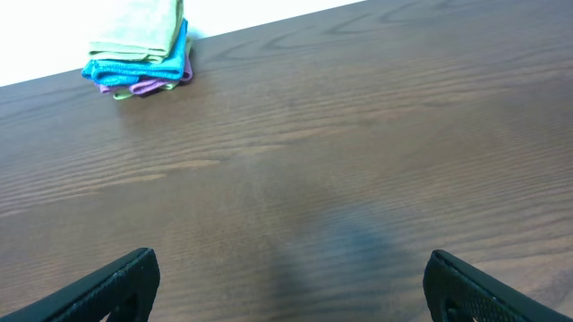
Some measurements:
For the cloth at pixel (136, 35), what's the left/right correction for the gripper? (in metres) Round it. left by 0.20
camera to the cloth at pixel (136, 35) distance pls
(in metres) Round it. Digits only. 0.38
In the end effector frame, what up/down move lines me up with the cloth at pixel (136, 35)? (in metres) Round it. up by 0.05
